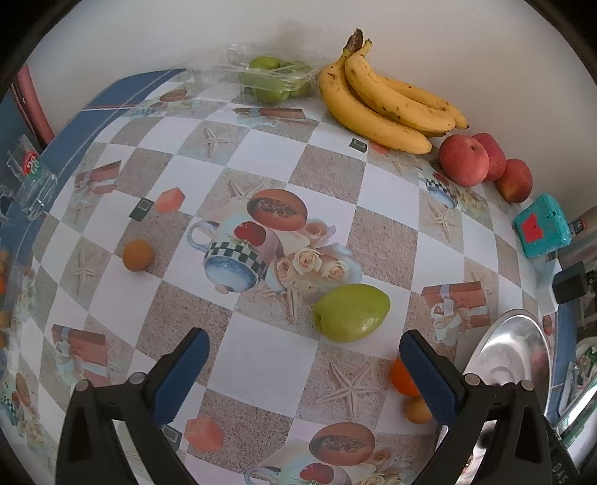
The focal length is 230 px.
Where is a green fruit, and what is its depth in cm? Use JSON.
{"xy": [351, 312], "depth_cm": 13.8}
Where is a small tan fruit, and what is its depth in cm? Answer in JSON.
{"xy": [417, 409], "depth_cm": 13.0}
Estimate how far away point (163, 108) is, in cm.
23.6
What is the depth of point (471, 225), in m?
0.22
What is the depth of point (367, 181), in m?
0.22
